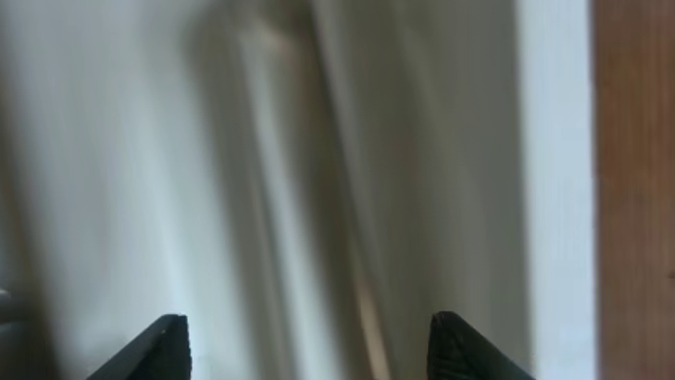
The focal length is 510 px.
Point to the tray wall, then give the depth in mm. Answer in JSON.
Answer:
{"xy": [553, 113], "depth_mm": 162}

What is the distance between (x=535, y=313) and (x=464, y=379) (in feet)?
0.37

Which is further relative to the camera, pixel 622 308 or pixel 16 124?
pixel 622 308

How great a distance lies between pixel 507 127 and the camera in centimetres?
16.1

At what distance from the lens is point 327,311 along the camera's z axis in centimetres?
16.5

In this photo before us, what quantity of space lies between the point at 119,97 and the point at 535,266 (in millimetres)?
142

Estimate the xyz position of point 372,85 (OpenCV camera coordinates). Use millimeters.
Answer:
(10, -31, 151)

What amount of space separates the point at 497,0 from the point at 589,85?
41mm

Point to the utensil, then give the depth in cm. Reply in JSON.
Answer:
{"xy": [297, 160], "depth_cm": 15.2}

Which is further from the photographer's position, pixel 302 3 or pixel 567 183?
pixel 567 183

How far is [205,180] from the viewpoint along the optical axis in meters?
0.15

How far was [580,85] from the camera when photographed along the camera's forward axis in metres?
0.16

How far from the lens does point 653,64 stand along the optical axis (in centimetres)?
16.4

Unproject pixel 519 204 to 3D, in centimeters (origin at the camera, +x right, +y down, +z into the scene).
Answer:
(5.9, 0.4, 16.7)

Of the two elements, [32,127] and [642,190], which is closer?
[32,127]

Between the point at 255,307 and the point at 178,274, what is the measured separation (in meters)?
0.03

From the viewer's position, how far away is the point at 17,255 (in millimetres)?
146

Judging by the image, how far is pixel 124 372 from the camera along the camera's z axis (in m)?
0.07

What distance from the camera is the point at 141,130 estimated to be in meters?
0.14
